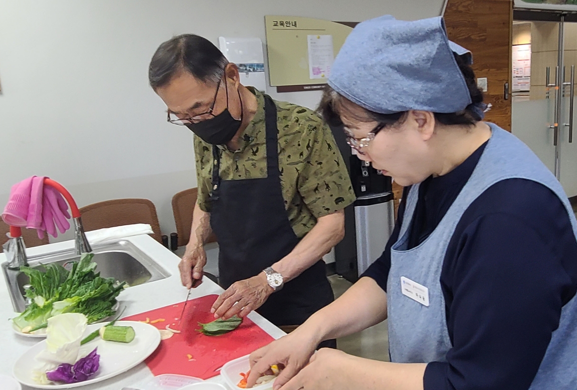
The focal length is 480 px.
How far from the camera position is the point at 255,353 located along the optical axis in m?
1.01

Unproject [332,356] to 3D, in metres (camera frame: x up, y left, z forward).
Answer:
(-0.30, -0.08, 0.89)

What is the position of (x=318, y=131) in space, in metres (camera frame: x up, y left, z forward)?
(0.20, -0.09, 1.49)

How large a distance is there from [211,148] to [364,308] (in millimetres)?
800

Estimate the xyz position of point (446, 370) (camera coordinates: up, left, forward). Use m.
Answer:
(-0.27, -0.24, 0.72)

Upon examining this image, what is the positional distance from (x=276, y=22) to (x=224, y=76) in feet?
6.58

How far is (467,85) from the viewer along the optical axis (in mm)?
741

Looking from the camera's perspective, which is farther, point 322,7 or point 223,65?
point 322,7

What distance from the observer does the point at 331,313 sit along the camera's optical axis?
1057 mm

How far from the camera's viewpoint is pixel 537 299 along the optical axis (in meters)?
0.62

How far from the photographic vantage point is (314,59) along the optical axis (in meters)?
3.43

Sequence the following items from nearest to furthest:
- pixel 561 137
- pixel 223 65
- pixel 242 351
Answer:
pixel 242 351 < pixel 223 65 < pixel 561 137

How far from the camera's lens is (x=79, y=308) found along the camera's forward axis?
1.31 meters

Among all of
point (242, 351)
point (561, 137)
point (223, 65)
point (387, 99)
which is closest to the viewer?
point (387, 99)

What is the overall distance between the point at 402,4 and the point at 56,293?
338 centimetres

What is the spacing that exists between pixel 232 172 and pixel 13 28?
182 cm

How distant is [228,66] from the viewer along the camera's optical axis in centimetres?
140

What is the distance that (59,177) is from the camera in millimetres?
2772

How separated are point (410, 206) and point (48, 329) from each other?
2.73 ft

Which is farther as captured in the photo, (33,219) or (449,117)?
(33,219)

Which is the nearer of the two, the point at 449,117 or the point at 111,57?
the point at 449,117

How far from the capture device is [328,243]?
4.80 feet

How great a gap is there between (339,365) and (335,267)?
304 centimetres
